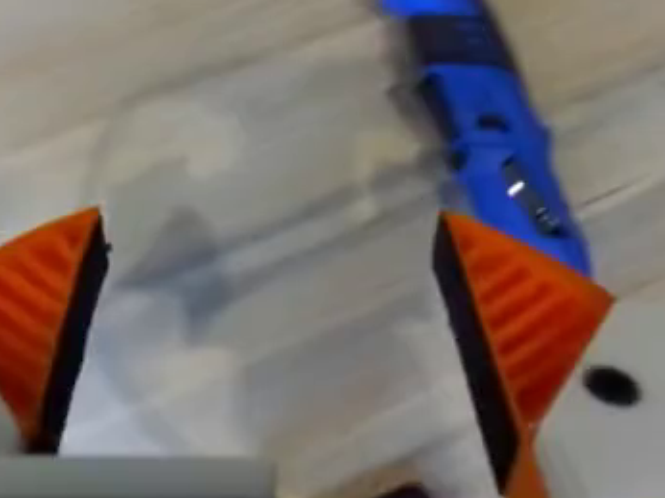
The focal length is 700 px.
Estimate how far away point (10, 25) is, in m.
0.357
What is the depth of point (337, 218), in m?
0.384
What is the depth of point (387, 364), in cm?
39.0
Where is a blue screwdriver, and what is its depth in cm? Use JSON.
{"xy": [483, 133], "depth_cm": 35.6}
